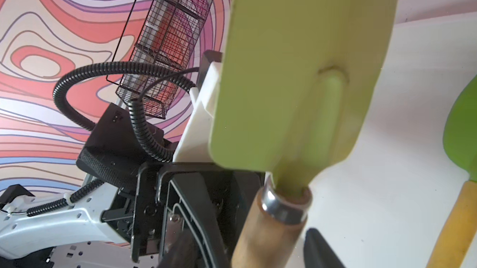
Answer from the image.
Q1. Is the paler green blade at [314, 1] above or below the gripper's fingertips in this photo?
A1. above

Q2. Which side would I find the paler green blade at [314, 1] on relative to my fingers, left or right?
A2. right

